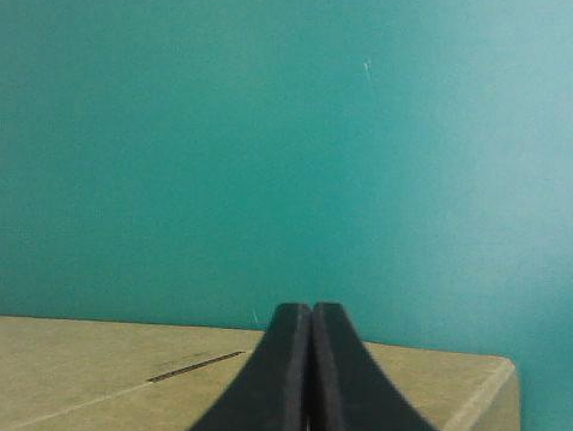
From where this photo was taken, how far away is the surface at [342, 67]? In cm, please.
About 33.1 cm.

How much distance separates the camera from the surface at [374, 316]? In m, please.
About 0.309 m.

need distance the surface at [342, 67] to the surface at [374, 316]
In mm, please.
About 138 mm.

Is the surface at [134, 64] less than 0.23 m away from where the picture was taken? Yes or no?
No.

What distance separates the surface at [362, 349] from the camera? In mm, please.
About 99 mm.

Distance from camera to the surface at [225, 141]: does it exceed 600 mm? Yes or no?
No.

